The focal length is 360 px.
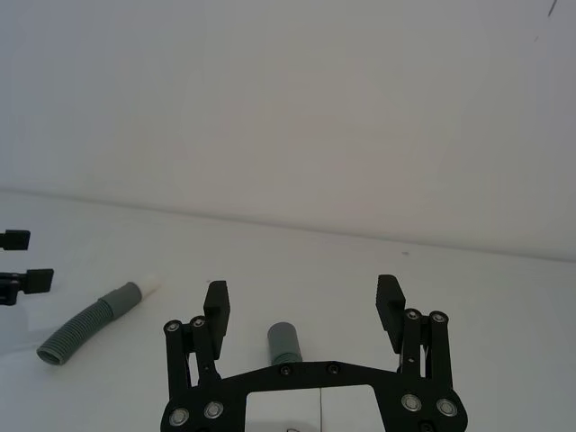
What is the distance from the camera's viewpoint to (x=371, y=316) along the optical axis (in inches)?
17.57

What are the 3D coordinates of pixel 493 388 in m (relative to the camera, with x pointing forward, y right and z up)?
(0.374, 0.221, -0.183)

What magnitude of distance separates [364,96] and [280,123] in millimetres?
128

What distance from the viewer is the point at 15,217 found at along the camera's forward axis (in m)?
0.586

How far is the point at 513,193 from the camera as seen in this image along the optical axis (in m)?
0.546

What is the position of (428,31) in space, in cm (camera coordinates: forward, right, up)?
(44.9, 18.3, 23.7)

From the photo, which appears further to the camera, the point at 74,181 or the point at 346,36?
the point at 74,181

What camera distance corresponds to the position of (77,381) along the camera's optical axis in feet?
1.135

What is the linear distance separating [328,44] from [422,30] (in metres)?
0.119

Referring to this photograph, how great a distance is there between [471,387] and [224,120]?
1.549ft

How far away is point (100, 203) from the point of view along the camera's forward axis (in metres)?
0.638

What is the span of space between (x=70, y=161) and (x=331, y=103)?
0.464 metres

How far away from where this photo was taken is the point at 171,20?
18.93 inches

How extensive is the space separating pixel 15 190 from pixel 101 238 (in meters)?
0.269

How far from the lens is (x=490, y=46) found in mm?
449

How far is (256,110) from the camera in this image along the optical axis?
20.88 inches

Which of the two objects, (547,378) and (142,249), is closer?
(547,378)

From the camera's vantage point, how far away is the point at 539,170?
1.711 feet

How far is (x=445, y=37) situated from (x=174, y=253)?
1.560ft

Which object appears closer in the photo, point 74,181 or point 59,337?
point 59,337

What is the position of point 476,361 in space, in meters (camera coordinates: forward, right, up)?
(0.402, 0.218, -0.166)
